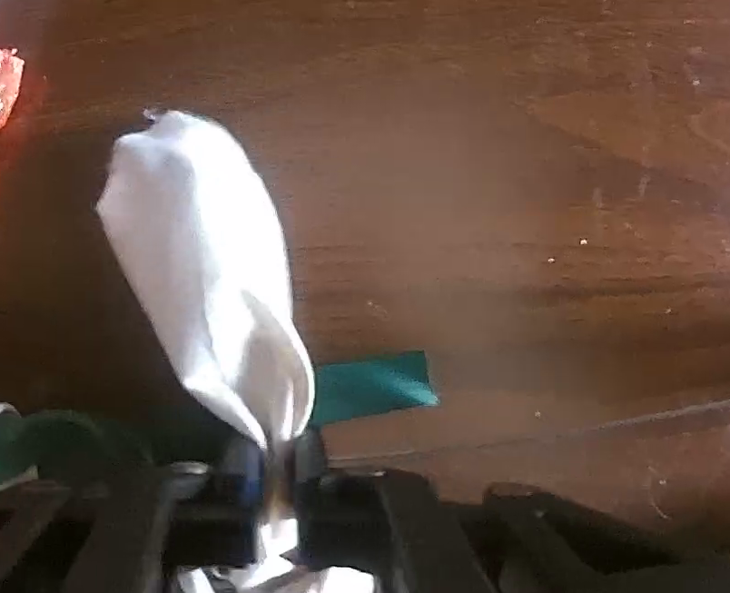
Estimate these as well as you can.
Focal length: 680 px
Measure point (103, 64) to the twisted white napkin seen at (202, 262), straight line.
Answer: Around 7.1 centimetres
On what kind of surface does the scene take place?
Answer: A brown wooden surface.
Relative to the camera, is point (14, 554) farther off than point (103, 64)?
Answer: No
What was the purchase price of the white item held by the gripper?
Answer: The price of the white item cannot be determined from the photo.
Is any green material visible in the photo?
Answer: Yes, it is.
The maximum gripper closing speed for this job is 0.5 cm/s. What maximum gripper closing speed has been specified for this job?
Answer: The specified maximum gripper closing speed is 0.5 cm/s.
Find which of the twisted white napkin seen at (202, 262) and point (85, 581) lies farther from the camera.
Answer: The twisted white napkin seen at (202, 262)
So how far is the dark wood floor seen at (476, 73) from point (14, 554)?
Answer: Around 15.5 centimetres
